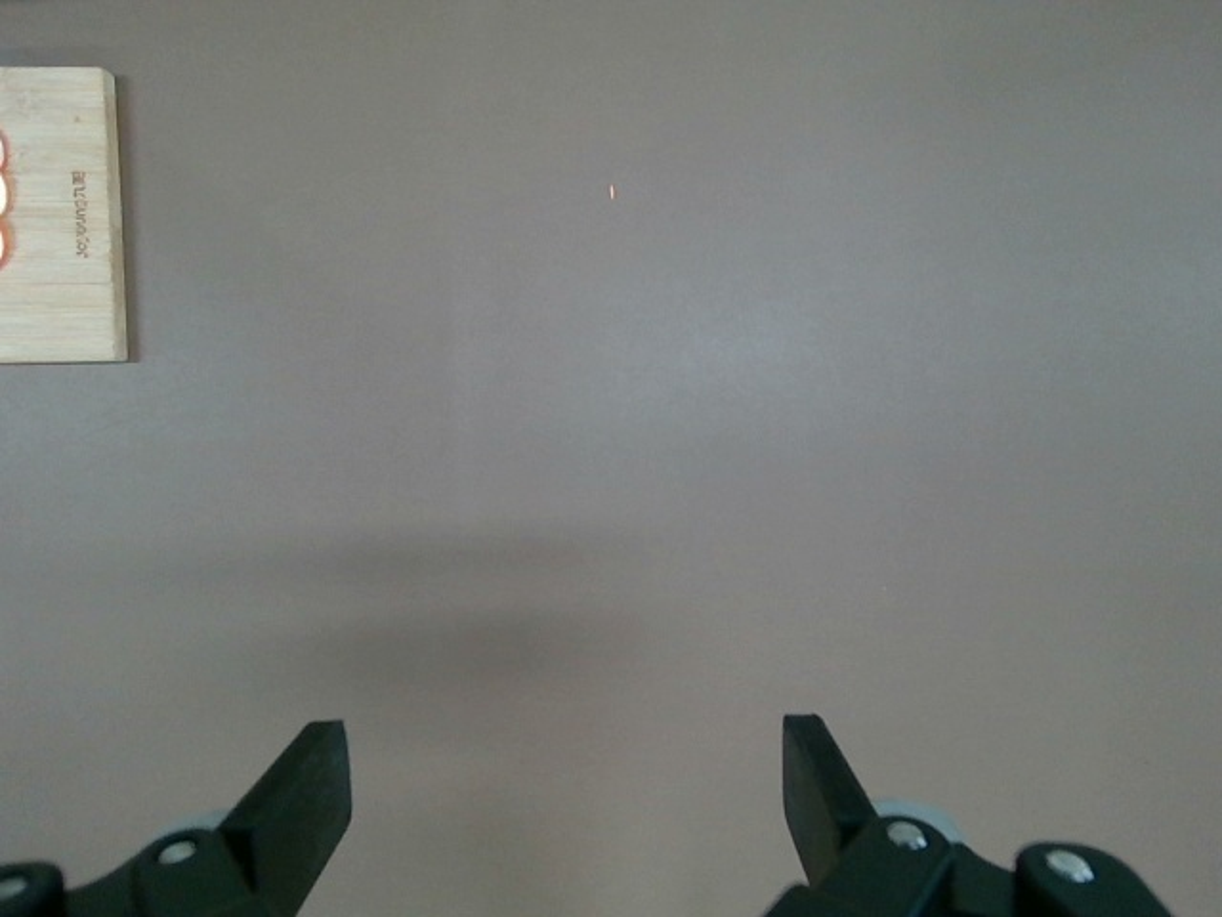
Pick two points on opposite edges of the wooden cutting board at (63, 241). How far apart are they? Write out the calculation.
Real span ≈ 23.7 cm
Opposite edges: (63, 69), (63, 362)
Span in the image = 362 − 69 = 293 px
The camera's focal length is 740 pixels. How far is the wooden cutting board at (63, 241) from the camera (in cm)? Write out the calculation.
Distance = focal length × real span / span in the image = 740 × 23.7 / 293 = 59.9 cm
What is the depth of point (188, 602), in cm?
63.7
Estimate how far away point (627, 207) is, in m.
0.619
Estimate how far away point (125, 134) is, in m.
0.612
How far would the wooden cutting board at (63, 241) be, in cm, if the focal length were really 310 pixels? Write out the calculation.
Distance = focal length × real span / span in the image = 310 × 23.7 / 293 = 25.1 cm
